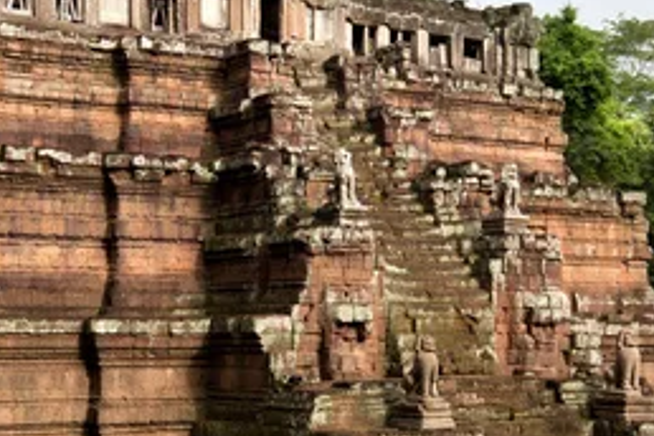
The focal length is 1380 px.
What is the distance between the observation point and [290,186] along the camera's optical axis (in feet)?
79.8

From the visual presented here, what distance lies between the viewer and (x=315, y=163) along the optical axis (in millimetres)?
25024

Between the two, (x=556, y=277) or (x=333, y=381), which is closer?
(x=333, y=381)

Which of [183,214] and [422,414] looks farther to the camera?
[183,214]

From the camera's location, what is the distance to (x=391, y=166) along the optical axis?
92.0 feet

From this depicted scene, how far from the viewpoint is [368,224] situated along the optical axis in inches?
921

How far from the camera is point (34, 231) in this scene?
23987 millimetres

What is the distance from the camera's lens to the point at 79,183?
2449 cm

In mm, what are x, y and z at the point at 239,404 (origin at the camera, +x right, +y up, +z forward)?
(-1445, -3075, 22733)

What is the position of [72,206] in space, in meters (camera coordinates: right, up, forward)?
(-4.56, 0.20, 24.47)

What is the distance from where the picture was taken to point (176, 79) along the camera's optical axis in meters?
27.0

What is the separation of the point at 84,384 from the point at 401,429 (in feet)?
18.3

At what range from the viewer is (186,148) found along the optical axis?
2699 centimetres

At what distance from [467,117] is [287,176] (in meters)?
9.36

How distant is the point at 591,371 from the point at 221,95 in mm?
8860

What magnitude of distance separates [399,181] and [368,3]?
647 centimetres

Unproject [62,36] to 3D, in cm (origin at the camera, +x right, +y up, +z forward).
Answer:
(-507, 347, 2611)

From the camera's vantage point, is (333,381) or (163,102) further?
(163,102)

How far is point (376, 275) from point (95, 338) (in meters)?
4.98

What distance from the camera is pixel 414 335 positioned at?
24.1 meters

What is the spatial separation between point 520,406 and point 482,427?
1.30 meters
